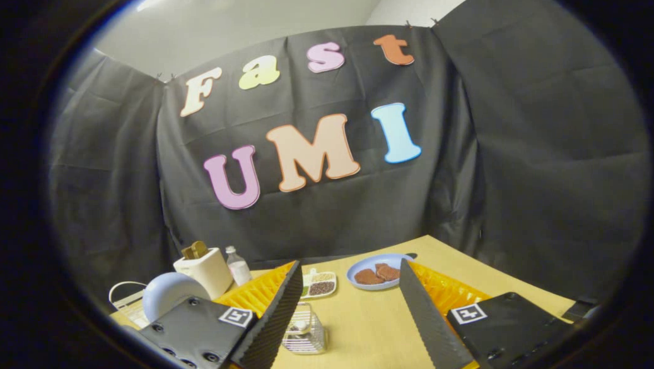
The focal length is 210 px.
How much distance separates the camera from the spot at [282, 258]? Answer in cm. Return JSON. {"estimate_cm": 92.8}
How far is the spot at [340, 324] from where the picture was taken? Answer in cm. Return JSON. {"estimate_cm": 33.9}
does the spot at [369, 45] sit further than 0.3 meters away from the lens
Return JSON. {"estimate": true}
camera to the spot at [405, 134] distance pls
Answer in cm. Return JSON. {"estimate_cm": 82.1}
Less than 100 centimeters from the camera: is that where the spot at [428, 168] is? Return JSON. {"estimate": true}
